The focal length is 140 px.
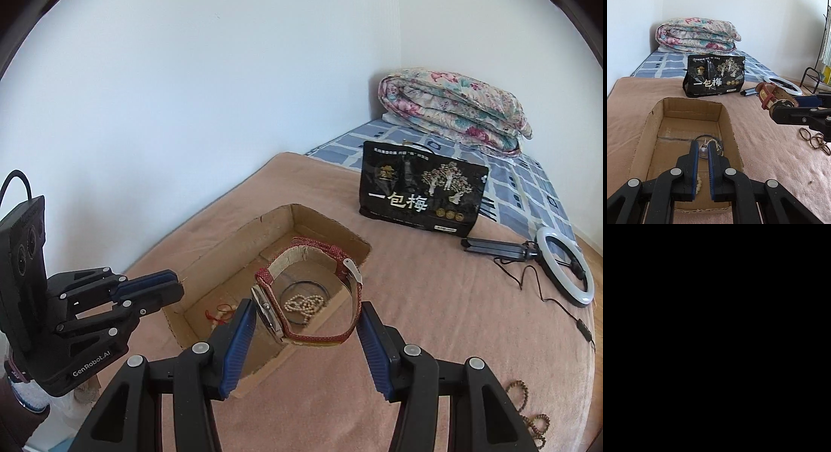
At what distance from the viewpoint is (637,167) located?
0.604 feet

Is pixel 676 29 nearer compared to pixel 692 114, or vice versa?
pixel 692 114

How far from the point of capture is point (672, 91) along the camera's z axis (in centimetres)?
48.2

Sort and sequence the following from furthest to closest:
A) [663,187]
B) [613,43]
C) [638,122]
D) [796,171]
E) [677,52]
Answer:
[677,52], [613,43], [638,122], [796,171], [663,187]

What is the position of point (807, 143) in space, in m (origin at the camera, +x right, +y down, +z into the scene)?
(0.300, 0.104, 0.381)

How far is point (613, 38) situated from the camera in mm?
359

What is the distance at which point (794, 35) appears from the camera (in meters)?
1.629

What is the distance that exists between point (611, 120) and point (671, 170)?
352 millimetres

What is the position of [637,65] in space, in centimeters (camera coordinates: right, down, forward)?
(-49.3, -29.0, 69.1)

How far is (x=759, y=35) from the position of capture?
5.162 ft

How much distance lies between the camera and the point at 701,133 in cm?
33.7

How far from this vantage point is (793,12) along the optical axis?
1.387 meters

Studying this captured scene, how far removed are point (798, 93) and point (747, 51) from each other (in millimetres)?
1251

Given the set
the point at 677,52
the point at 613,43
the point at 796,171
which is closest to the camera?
the point at 796,171

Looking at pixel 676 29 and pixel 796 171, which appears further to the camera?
pixel 676 29

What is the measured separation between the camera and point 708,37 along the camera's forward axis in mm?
1045

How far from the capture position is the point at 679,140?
11.90 inches

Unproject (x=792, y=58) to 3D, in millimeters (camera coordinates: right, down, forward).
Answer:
(1218, -848, 1860)

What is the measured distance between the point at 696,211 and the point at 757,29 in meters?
1.916

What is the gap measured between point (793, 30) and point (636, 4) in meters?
2.036

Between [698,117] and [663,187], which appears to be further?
[698,117]

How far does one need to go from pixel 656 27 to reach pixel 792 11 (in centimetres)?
188.0

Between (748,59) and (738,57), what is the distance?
88.5cm
